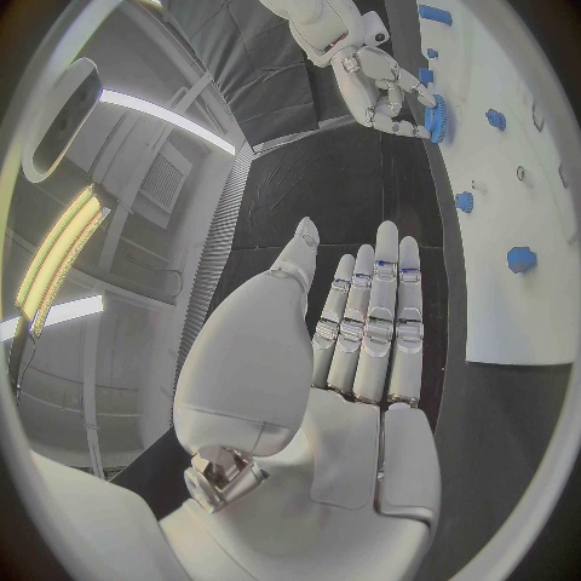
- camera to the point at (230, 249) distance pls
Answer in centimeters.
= 125.5
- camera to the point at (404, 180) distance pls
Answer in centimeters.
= 63.2
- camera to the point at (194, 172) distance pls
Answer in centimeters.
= 178.8
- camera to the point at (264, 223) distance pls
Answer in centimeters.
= 108.4
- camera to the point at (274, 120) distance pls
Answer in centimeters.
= 105.0
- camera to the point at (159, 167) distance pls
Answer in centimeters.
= 140.8
